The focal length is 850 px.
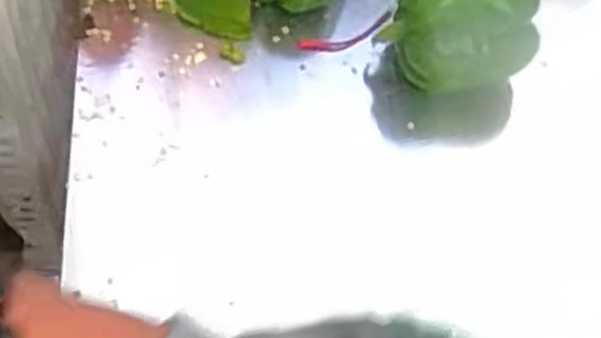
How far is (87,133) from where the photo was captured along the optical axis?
53.8 cm

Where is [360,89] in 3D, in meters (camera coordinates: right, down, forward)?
(0.039, -0.053, 0.591)

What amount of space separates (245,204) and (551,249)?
0.608ft

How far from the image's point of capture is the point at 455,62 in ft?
1.84

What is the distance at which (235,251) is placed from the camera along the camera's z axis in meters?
0.50

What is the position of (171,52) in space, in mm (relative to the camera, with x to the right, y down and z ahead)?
(-89, -79, 586)

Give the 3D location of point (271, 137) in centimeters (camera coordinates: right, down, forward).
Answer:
(-2.0, -2.0, 55.8)

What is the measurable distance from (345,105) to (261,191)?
0.09 metres

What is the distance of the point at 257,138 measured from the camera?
1.823 ft

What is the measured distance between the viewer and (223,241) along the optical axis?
501 mm

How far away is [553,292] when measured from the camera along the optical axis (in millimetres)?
502

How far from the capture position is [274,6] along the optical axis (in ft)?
2.01

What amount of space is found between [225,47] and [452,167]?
6.86 inches

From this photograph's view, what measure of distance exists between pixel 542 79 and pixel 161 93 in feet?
0.85

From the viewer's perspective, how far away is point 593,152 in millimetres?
566

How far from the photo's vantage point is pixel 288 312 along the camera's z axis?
1.547 ft

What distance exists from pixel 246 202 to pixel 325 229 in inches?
2.01
